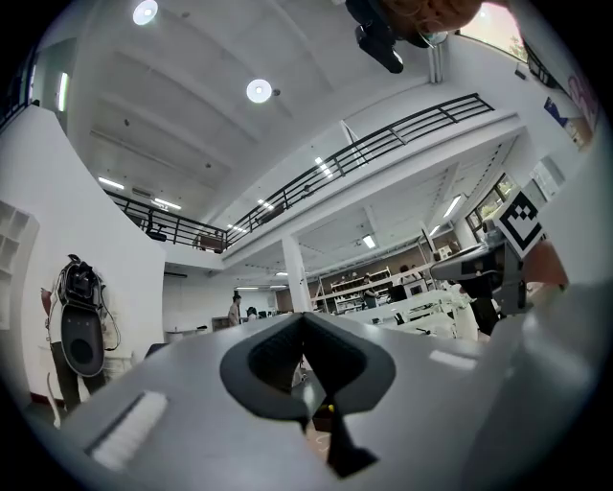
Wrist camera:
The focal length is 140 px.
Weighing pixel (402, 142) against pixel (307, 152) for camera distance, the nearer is pixel (402, 142).
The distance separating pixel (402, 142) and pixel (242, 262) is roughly 14.4 ft.
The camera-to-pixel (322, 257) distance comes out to 17.0 ft.
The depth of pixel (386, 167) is 6.2 ft.
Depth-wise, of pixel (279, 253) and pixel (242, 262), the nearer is pixel (242, 262).
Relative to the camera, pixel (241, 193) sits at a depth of 15.3 ft.
